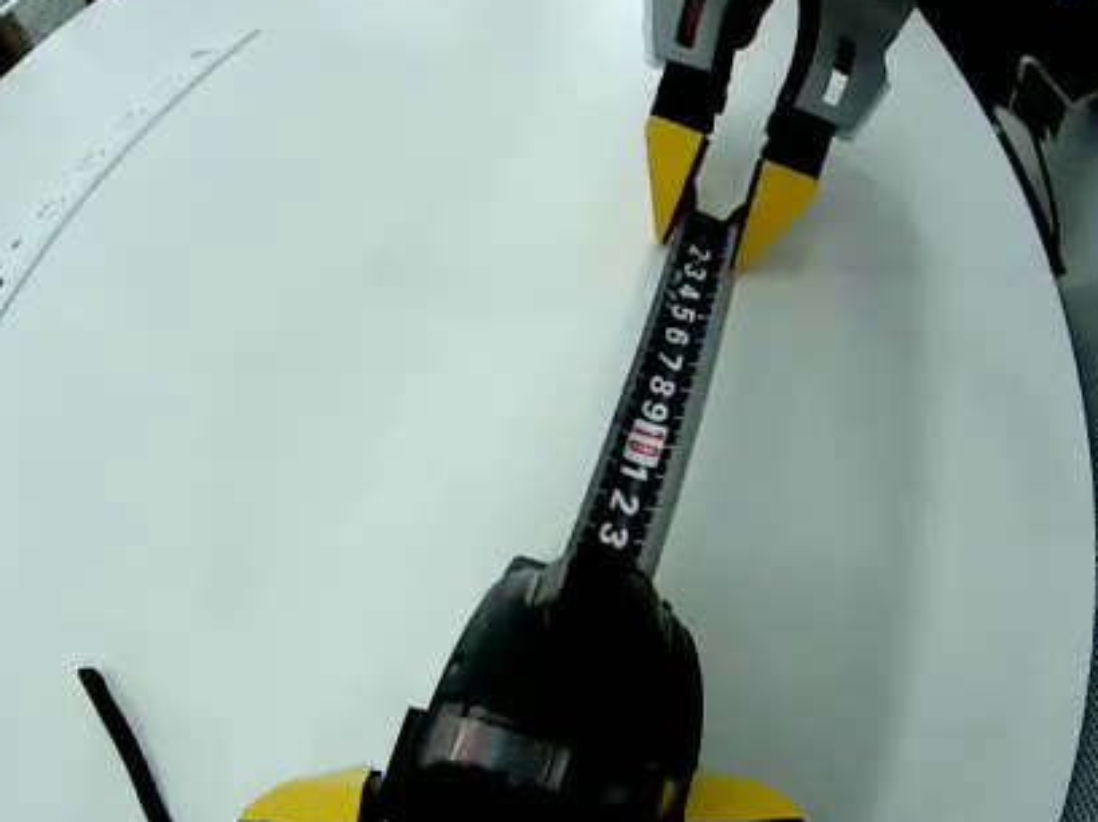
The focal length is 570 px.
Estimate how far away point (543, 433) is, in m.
0.179
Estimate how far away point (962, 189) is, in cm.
24.4
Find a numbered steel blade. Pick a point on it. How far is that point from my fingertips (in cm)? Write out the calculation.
Where the fingertips would meet: pixel (559, 763), depth ≈ 11.6 cm
Numbered steel blade: pixel (634, 492), depth ≈ 16.5 cm
Forward = object depth - fingertip depth = 16.5 - 11.6 = 4.9 cm
Right of the fingertips ≈ 2.3 cm
Down from the fingertips ≈ -6.0 cm
Straight-line distance = √(forward² + right² + down²) = √(4.9² + 2.3² + (-6.0)²) = 8.1 cm
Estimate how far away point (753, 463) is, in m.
0.179
